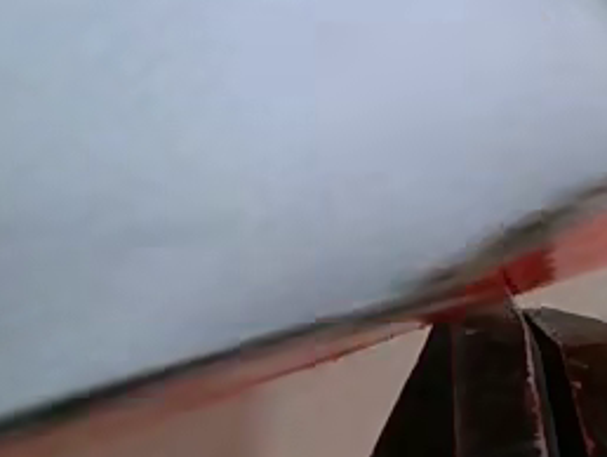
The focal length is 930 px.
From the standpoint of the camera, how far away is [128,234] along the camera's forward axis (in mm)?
151

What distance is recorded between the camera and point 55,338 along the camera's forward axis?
0.454ft

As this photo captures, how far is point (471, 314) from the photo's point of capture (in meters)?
0.086

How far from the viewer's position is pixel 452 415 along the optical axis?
71 millimetres

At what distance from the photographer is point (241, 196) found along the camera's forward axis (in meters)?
0.156

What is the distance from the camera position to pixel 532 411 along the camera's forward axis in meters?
0.071

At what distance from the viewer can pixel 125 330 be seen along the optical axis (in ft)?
0.451

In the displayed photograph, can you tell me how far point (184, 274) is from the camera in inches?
5.66
